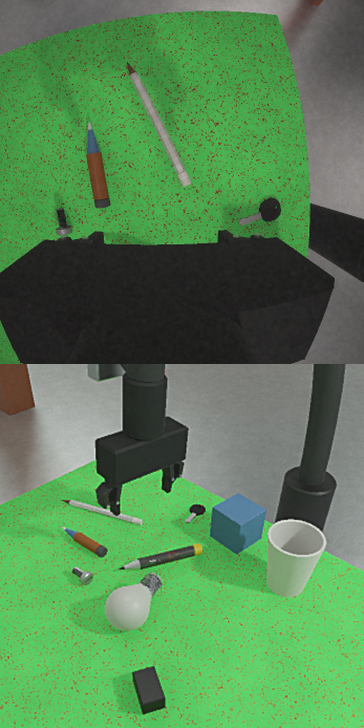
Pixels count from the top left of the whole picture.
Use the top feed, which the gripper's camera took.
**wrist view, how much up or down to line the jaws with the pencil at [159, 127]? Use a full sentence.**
In the end effector's frame, the pencil at [159, 127]'s up/down displacement from the approach line is 8.9 centimetres up.

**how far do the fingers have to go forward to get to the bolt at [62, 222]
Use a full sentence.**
To be level with the bolt at [62, 222], the gripper must still advance 6.7 centimetres.

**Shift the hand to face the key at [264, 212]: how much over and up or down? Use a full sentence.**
Depth aside, aligning with the key at [264, 212] needs a move of 11.3 centimetres to the right and 0.1 centimetres up.

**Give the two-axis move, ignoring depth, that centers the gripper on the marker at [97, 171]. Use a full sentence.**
For a straight-on approach to the marker at [97, 171], shift the end effector 6.3 centimetres to the left and 4.6 centimetres up.

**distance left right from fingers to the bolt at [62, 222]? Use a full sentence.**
Measured sideways from the fingers, the position of the bolt at [62, 222] is 10.7 centimetres to the left.

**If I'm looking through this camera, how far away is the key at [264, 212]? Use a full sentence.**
Judging by eye, the key at [264, 212] is 22.5 centimetres from the camera.

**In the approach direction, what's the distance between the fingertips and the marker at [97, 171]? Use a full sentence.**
The forward distance from the fingertips along the gripper's axis to the marker at [97, 171] is 6.4 centimetres.

